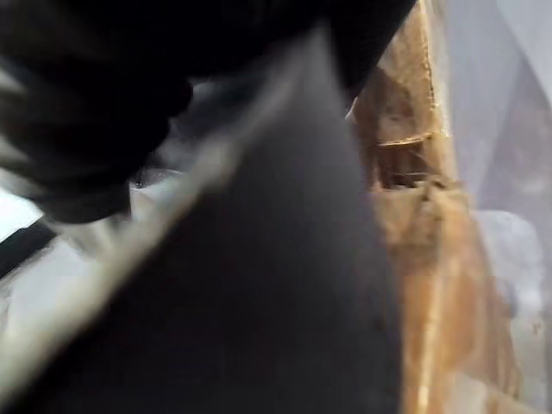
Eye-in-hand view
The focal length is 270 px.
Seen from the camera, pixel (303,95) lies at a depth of 6.7 cm.
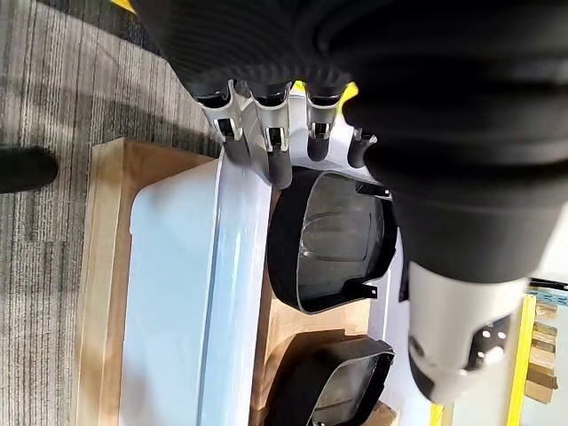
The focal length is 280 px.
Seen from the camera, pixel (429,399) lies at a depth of 7.8 cm.
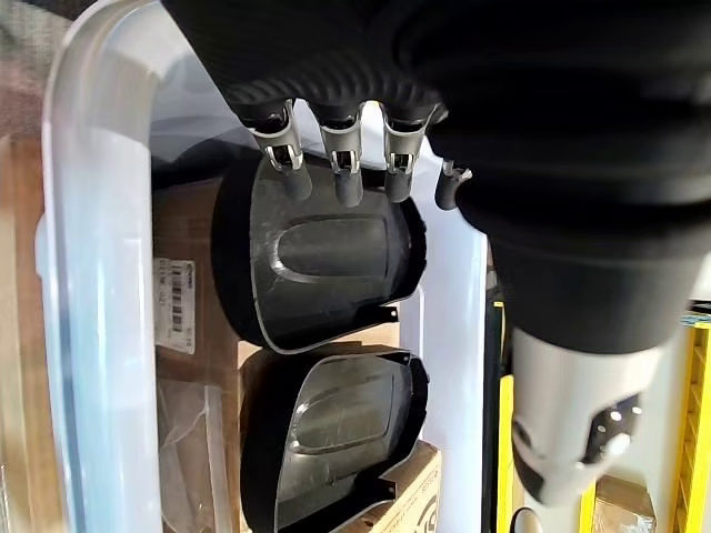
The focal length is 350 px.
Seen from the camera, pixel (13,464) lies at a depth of 31.7 cm.
